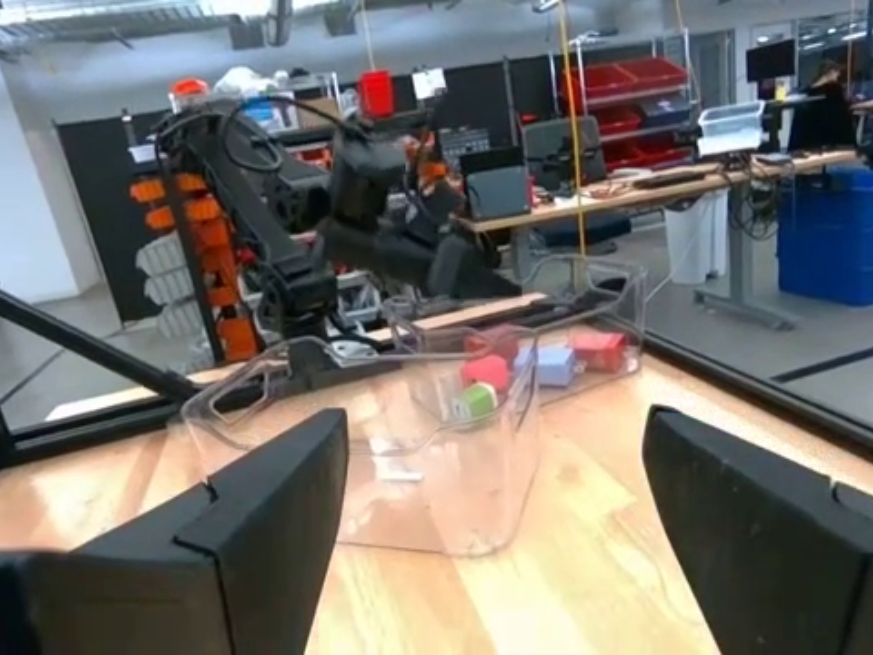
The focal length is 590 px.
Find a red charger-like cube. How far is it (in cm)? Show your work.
Position in the image: (599, 346)
Edges: (575, 352), (624, 352)
Apparent size = 624 − 575 = 49 px
Physical size ≈ 5.2 cm
Depth = focal length × physical size / apparent size = 590 × 5.2 / 49 = 62.6 cm
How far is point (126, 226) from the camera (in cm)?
378.3
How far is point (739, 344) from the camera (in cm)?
272.7
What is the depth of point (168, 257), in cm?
254.0
